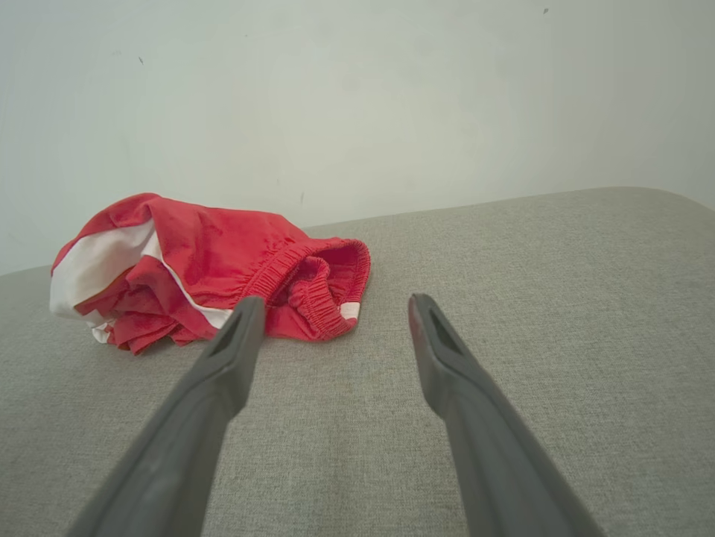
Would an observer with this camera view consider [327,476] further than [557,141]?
No

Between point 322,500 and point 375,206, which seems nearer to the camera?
point 322,500

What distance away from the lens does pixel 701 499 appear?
145 mm

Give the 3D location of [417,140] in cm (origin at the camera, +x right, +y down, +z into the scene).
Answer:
(9.6, -20.2, 59.4)

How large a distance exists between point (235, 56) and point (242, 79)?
31 millimetres

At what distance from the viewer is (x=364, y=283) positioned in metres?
0.300

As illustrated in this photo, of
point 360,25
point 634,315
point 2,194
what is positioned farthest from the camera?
point 2,194

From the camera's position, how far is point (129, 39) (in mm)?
553

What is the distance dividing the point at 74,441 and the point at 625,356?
35.2 cm

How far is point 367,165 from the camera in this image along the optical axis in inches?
24.16

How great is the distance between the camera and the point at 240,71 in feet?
1.851

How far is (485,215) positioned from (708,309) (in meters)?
0.230

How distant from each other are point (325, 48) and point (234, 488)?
56.8 centimetres

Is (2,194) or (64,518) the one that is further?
(2,194)

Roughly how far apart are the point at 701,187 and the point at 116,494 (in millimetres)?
828

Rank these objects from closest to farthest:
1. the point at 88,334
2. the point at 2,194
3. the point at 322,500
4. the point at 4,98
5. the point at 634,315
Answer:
the point at 322,500
the point at 634,315
the point at 88,334
the point at 4,98
the point at 2,194

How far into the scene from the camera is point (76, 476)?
0.202 m

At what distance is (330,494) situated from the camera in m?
0.174

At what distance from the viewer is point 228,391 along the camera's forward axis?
0.083 meters

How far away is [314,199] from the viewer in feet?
2.108

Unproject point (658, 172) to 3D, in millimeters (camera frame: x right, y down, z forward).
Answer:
(484, -154, 590)

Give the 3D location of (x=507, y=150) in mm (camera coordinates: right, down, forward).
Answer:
(238, -186, 592)

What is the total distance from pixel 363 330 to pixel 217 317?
104 mm
